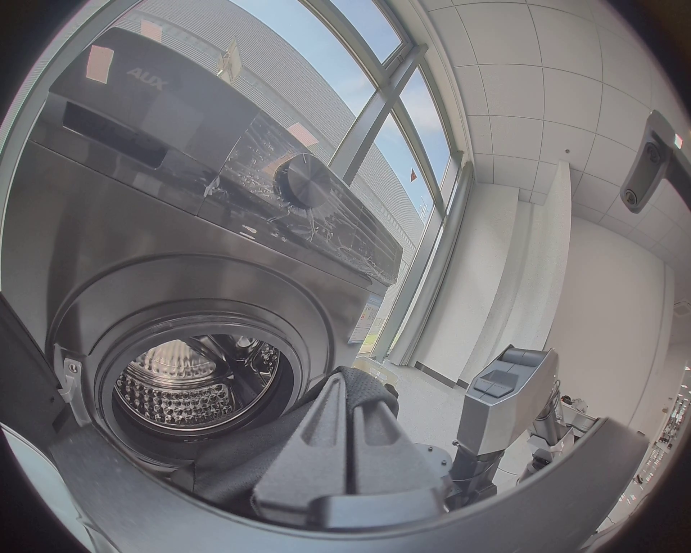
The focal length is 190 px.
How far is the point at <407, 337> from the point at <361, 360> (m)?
~1.20 m
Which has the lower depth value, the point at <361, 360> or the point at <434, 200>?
the point at <361, 360>
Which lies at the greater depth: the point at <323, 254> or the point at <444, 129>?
the point at <444, 129>
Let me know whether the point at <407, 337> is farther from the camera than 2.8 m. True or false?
false
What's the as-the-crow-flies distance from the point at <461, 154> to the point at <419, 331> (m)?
~2.33 m
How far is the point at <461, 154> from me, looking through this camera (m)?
~1.92 m
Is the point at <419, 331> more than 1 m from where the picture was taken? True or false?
true
